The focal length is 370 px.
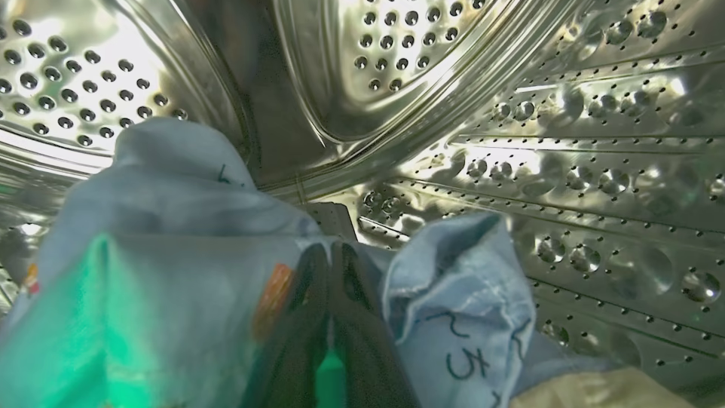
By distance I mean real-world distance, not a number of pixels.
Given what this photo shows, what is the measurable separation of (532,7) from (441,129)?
0.10 meters

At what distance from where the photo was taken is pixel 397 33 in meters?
0.26

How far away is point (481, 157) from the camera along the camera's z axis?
0.28m

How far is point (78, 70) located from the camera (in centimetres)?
22.9

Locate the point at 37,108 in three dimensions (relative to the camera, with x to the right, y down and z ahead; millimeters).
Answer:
(-225, -66, 236)

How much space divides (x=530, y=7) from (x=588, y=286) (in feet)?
0.60

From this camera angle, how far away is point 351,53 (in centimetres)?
26.7

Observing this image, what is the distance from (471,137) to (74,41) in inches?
10.96

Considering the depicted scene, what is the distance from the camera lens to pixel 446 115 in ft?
0.97

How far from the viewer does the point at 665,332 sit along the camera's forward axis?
0.18 metres

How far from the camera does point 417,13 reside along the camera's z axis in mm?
257

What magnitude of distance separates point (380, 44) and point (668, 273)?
0.22 m

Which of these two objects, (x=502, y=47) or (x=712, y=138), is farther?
(x=502, y=47)

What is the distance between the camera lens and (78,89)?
236 mm

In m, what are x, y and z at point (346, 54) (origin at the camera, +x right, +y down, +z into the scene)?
(-0.012, -0.109, 0.266)

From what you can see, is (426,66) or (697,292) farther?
(426,66)

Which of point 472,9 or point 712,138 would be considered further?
point 472,9

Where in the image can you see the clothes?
[159,240]
